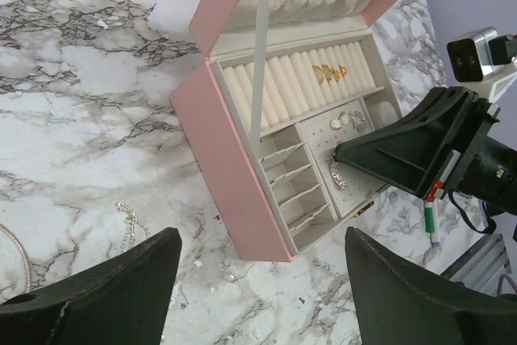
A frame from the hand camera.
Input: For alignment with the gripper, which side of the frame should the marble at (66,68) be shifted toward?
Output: right
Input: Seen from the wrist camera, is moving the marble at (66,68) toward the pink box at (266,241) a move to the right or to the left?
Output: right
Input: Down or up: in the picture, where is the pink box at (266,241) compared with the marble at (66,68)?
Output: down
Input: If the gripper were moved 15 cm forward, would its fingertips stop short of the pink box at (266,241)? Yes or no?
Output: no
